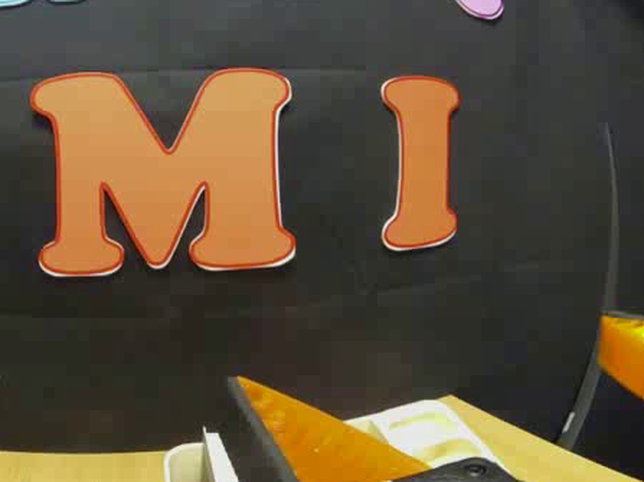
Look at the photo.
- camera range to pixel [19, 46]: 50.6 cm
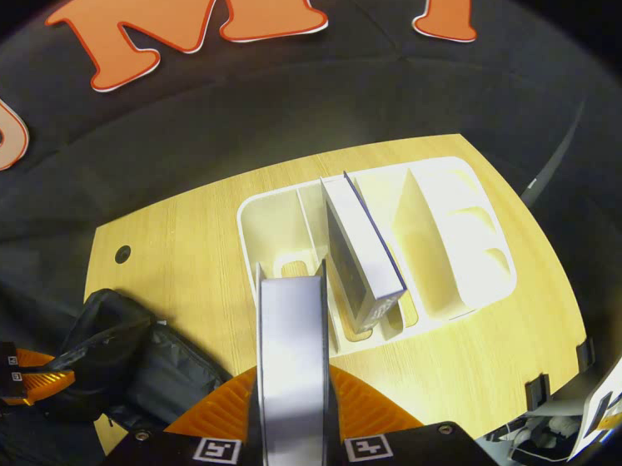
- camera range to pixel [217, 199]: 58.6 cm
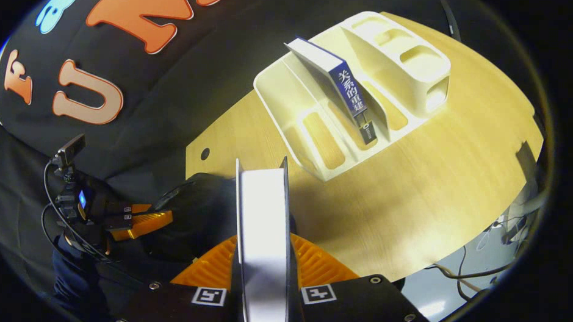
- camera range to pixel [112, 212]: 25.2 cm
